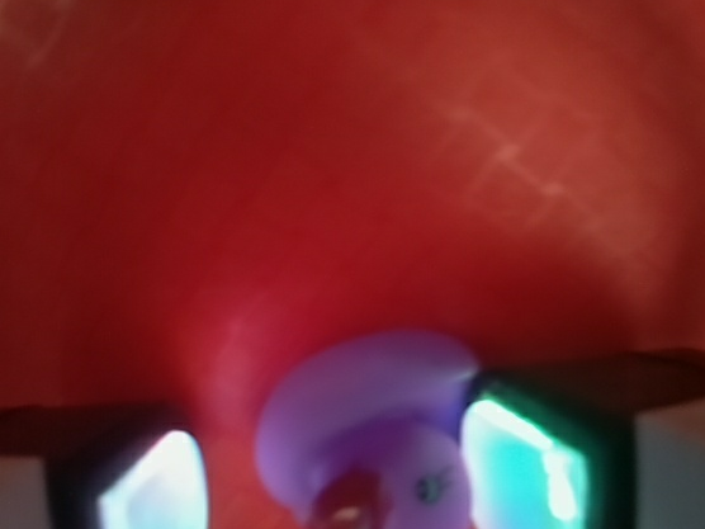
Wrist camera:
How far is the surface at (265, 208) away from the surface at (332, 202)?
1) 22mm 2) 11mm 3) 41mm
2

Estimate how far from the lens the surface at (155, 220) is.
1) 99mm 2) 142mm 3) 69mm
3

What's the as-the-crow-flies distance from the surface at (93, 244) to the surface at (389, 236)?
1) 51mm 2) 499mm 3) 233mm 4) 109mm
1

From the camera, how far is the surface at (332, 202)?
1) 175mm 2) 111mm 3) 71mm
3

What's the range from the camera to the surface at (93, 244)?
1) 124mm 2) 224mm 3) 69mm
3

